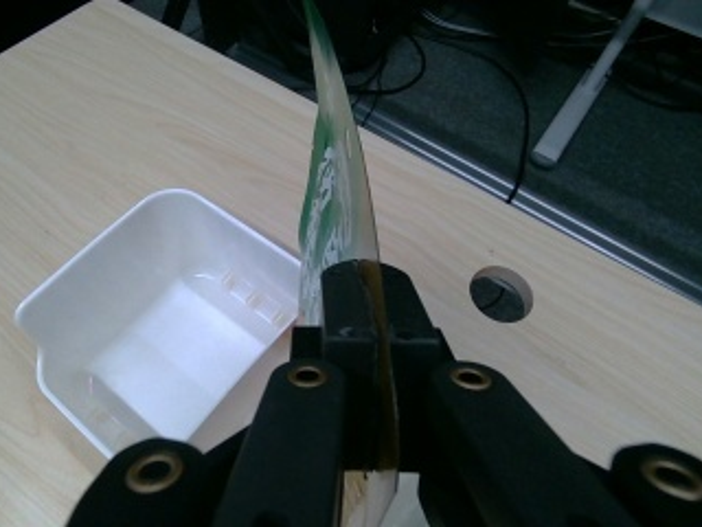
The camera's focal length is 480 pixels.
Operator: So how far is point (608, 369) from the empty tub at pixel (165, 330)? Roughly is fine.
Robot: approximately 32 cm
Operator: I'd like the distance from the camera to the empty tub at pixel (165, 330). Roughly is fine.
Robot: approximately 34 cm
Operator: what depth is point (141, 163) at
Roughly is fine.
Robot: approximately 42 cm
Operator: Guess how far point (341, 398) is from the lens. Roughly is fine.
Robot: approximately 7 cm
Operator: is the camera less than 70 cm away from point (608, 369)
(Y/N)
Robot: Y
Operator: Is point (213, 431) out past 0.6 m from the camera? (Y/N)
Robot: N
